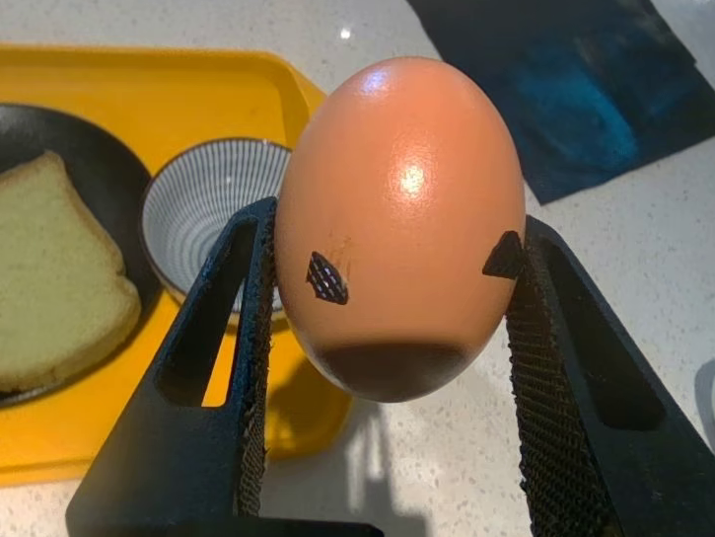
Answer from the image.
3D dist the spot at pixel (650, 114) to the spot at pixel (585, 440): 0.575 m
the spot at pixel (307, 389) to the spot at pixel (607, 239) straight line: 0.269 m
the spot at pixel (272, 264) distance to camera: 0.112 m
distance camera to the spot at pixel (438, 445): 0.392 m
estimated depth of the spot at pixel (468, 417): 0.405 m
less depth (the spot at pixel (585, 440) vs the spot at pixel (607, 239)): the spot at pixel (585, 440)
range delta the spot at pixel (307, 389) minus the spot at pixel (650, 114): -0.197 m
